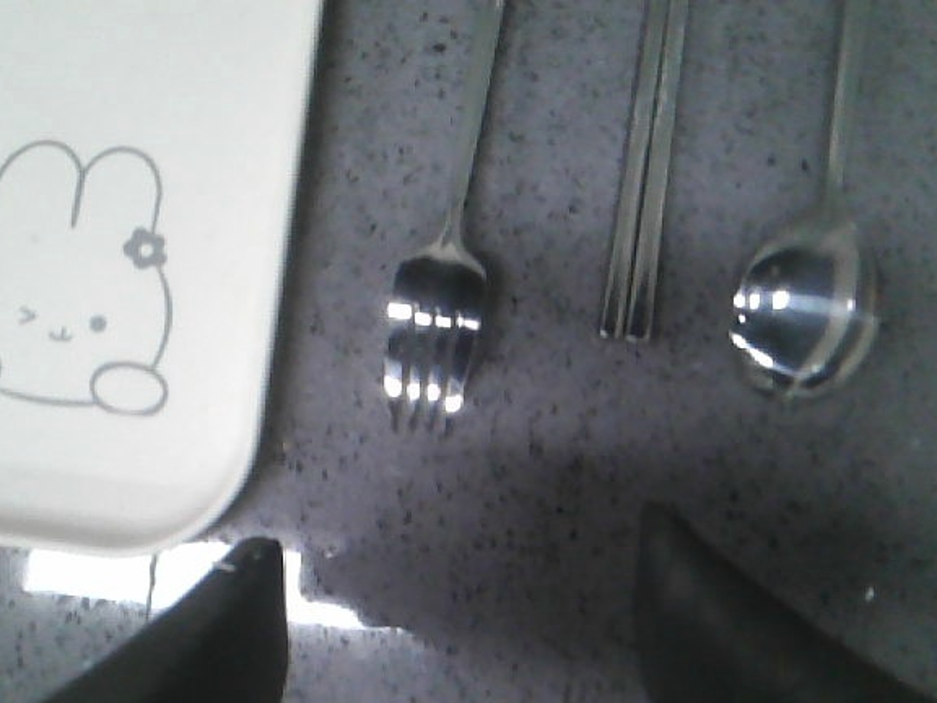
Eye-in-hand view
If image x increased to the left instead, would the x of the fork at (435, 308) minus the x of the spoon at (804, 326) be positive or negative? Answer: positive
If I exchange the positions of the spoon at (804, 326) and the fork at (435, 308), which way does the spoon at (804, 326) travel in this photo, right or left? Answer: left
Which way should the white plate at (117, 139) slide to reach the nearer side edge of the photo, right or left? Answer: left
